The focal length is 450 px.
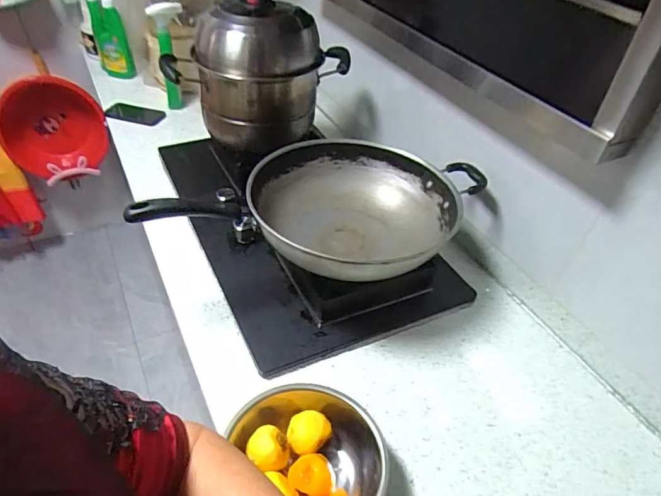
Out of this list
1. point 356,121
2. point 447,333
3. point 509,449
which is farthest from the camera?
point 356,121

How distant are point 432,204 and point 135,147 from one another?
2.740 ft

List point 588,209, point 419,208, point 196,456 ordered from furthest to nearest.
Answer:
point 419,208 → point 588,209 → point 196,456

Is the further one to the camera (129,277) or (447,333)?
(129,277)

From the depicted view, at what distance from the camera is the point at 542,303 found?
0.805 meters

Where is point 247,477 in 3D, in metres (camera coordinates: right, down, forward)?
(-0.063, 0.176, 0.323)

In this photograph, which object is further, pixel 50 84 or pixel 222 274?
pixel 50 84

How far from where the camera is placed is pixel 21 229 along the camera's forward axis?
5.941ft

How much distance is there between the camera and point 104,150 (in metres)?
1.898

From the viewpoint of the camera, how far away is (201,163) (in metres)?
1.155

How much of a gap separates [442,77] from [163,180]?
702 mm

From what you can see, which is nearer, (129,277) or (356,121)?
(356,121)

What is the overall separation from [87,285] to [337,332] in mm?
1531

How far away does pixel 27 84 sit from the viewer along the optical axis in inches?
68.82

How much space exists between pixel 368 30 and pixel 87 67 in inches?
44.16

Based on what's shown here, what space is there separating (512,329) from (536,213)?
204 millimetres

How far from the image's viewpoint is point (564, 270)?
0.764m

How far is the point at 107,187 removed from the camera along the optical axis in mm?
2059

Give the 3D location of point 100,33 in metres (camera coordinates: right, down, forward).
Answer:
(-0.755, -0.690, 1.528)

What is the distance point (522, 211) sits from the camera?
817 millimetres

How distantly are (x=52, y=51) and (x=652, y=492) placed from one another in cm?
207.6

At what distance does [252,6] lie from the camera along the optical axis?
97.7 centimetres

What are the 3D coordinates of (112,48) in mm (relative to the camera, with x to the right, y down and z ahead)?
(-700, -630, 1495)
